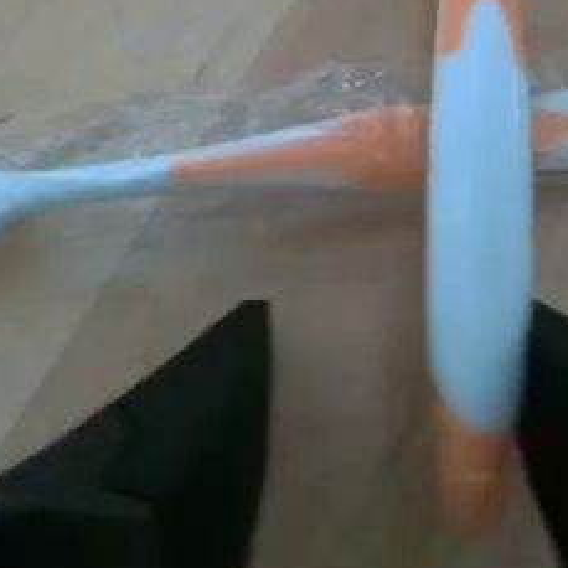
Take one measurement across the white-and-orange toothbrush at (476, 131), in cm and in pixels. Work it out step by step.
True span ≈ 1.3 cm
Edges: (430, 131), (529, 131)
Span in the image = 529 - 430 = 99 px
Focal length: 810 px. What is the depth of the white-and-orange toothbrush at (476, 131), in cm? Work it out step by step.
Distance = focal length * true span / span in the image = 810 * 1.3 / 99 = 10.6 cm
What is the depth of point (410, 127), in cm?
11.4
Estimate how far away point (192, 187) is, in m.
0.120
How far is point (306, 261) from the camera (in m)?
0.117
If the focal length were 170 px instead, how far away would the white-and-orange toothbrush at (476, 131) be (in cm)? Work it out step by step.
Distance = focal length * true span / span in the image = 170 * 1.3 / 99 = 2.2 cm
